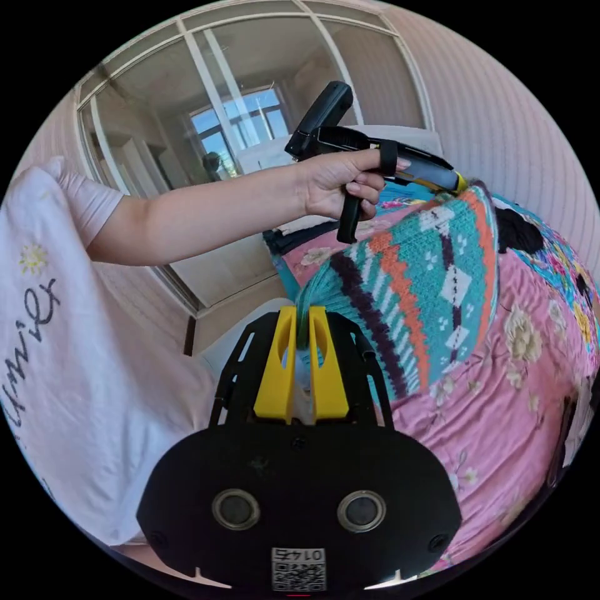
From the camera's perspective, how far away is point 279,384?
6.9 cm

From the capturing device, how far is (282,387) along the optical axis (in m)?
0.07

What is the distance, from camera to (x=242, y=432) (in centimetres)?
4.7

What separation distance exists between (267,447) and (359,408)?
0.04 metres

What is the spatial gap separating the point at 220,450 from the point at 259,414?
0.02 metres

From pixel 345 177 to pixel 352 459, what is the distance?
235 mm

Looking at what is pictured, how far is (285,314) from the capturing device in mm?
108

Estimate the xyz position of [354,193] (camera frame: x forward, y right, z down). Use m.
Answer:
(0.179, 0.064, -0.136)

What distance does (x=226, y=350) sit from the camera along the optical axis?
1.382ft

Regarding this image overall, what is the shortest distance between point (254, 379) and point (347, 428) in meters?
0.04

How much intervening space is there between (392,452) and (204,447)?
60mm

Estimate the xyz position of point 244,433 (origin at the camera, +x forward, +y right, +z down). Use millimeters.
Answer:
(46, -19, 41)

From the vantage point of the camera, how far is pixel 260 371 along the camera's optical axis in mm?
74

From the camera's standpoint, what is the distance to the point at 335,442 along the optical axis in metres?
0.04

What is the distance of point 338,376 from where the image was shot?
7.1cm

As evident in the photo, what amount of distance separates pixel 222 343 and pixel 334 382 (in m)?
0.44

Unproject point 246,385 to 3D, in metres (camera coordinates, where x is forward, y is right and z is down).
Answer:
(0.067, -0.023, 0.033)

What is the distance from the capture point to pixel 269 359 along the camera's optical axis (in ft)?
0.26
